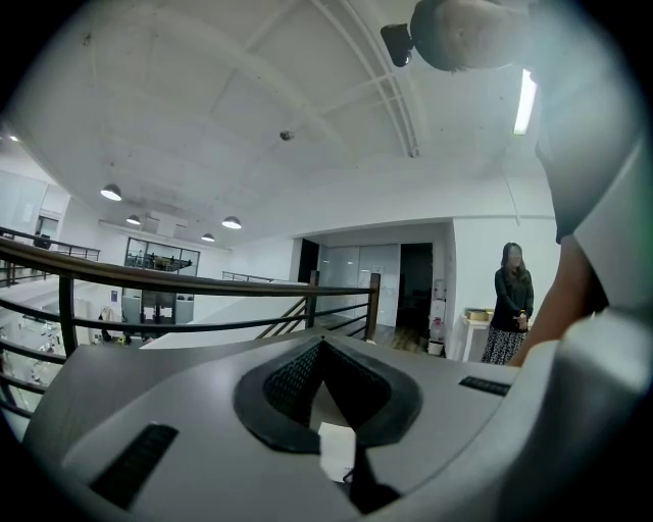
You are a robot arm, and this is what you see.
depth at pixel [216, 243]:
6.68 m
which nearer pixel [324, 124] or pixel [343, 193]:
pixel [324, 124]
far object pixel [272, 306] vs pixel [359, 318]:
pixel [272, 306]
pixel [353, 121] distance from pixel [414, 146]:
1.12 m
pixel [353, 121] distance to camera:
2.00 m
